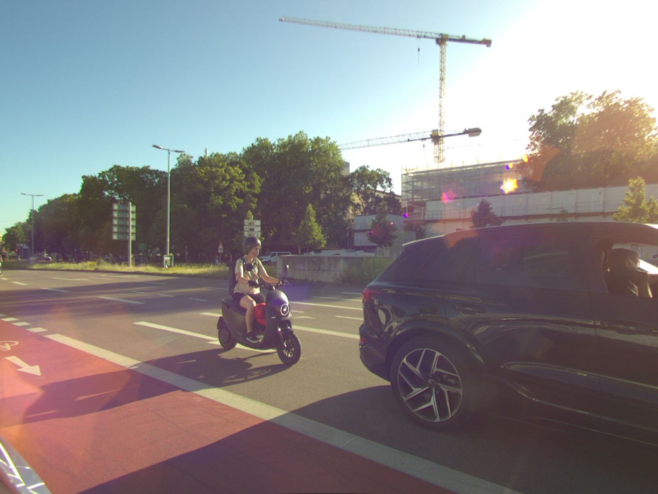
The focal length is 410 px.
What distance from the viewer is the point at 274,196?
235 feet

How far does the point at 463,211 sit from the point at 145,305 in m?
45.5

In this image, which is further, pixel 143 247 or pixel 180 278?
pixel 143 247

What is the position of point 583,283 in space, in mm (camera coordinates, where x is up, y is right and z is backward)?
(-231, 1645, -2665)

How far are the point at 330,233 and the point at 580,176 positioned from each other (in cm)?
4202

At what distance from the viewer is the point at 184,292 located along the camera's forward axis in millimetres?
15477

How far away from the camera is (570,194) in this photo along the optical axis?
44.0 m

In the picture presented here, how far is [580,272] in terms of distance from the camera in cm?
279

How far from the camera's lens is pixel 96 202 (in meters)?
79.3

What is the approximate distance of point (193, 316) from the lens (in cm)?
959

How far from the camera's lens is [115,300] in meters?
13.0

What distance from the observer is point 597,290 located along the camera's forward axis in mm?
2692

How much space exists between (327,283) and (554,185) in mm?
49812

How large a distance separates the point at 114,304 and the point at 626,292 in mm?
12589

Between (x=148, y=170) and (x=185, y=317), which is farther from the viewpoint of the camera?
(x=148, y=170)

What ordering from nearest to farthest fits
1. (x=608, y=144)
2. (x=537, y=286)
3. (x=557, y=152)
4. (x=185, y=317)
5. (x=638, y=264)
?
(x=537, y=286)
(x=638, y=264)
(x=185, y=317)
(x=608, y=144)
(x=557, y=152)

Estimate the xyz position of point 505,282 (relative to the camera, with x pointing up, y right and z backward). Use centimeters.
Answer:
(-26, 133, -310)

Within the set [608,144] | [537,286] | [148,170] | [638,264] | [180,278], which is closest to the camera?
[537,286]

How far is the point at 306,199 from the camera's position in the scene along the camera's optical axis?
77.7 metres

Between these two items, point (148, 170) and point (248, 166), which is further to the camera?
point (148, 170)

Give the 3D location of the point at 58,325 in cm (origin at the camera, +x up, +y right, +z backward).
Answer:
(-159, -570, -861)

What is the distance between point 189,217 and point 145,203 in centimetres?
2342

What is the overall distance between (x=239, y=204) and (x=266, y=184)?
17.6 meters
